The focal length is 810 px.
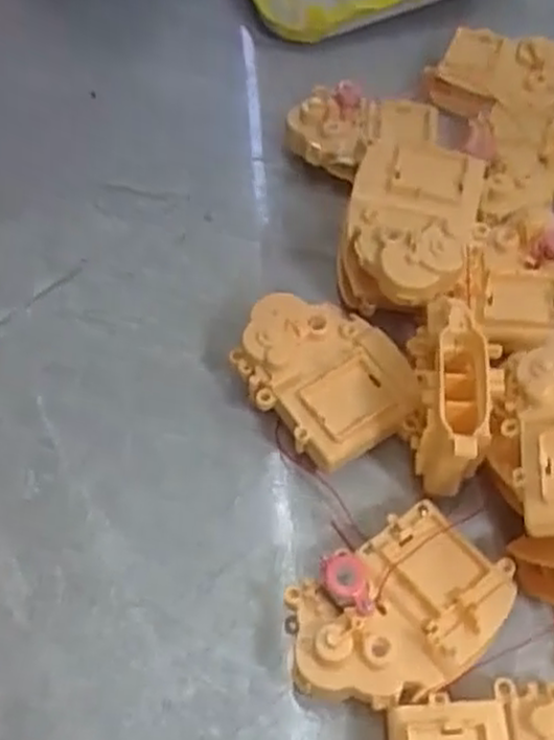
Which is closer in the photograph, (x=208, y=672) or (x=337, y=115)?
(x=208, y=672)

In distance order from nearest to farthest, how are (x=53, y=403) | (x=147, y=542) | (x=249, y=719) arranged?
(x=249, y=719), (x=147, y=542), (x=53, y=403)

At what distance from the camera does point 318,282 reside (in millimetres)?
495

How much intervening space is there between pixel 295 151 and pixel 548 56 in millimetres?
184

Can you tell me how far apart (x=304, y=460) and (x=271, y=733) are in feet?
0.42

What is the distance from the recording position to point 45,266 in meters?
0.51

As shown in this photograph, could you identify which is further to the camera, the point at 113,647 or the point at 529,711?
the point at 113,647

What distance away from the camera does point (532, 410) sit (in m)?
0.35

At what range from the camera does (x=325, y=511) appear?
412mm

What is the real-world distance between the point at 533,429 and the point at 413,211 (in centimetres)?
14.5

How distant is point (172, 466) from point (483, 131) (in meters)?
0.30

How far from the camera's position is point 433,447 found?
0.37 meters

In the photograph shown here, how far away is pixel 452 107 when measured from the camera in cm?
55.8

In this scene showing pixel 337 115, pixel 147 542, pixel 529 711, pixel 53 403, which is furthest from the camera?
pixel 337 115

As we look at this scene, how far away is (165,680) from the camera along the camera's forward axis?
14.42 inches

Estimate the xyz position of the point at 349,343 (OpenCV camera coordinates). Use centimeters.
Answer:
(3.9, -1.4, 42.9)

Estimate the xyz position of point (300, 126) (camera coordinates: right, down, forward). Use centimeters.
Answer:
(1.5, -15.7, 52.8)

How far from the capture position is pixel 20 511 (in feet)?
1.36

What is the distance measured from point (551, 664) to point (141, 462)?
22.4 centimetres

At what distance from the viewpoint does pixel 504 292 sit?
45.0cm

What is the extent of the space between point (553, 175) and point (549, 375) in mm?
199

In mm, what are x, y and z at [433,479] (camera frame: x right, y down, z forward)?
(75, 52, 387)

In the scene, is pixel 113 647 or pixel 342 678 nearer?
pixel 342 678
